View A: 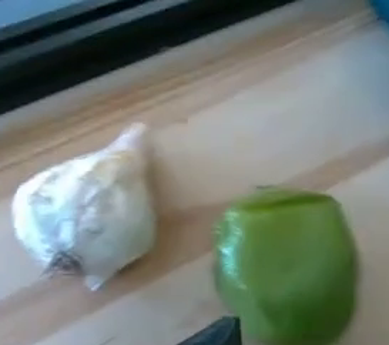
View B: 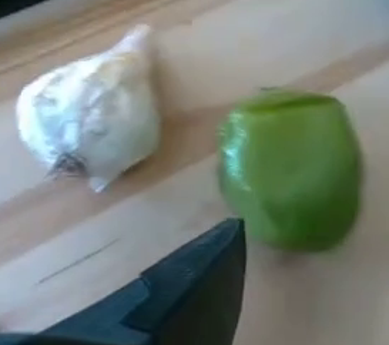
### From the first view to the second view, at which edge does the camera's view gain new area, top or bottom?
bottom

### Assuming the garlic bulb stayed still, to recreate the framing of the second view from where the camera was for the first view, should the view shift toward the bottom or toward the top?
toward the bottom

